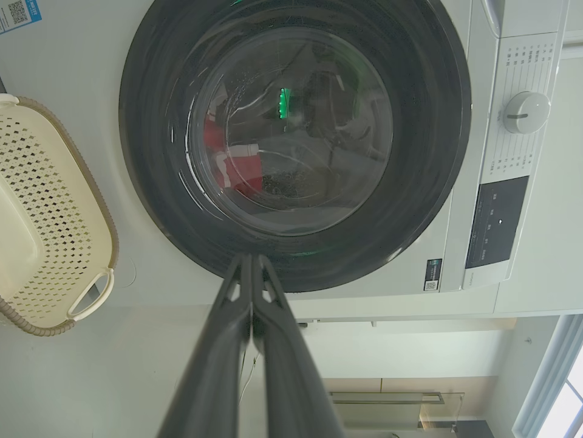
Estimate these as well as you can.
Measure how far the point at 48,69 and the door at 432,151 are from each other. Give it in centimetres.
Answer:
Around 54.6 centimetres.
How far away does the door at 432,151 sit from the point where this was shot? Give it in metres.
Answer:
0.415 metres, roughly.
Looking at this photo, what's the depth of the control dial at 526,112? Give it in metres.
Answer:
0.433 metres.
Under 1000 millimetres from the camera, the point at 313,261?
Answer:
yes
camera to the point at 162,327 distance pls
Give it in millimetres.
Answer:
Somewhere near 889 millimetres.
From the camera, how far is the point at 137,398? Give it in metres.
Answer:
Roughly 0.690 metres from the viewpoint.
